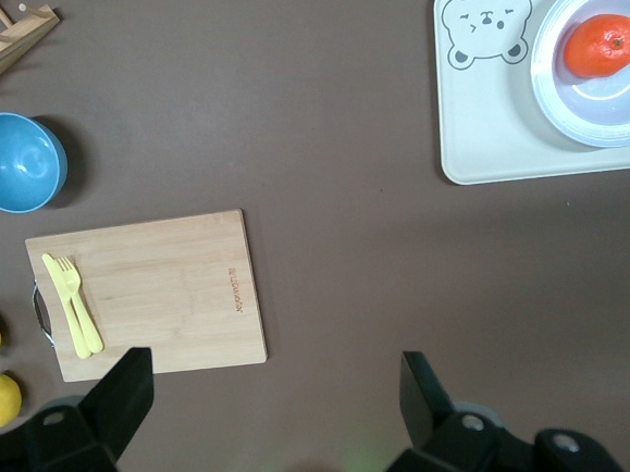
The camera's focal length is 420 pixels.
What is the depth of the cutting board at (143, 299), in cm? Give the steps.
Real size ~ 32.4 cm
Endpoints: (48, 313), (253, 285)
Size in the image = sqrt((253 - 48)**2 + (313 - 285)**2) = 207 px
Depth = focal length * real size / size in the image = 420 * 32.4 / 207 = 65.7 cm
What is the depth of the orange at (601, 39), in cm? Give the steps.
Real size ~ 7.3 cm
Endpoints: (601, 14), (601, 76)
Size in the image = 76 - 14 = 62 px
Depth = focal length * real size / size in the image = 420 * 7.3 / 62 = 49.5 cm
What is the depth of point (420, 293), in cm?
62.3
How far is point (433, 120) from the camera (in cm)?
57.7
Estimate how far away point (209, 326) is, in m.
0.636
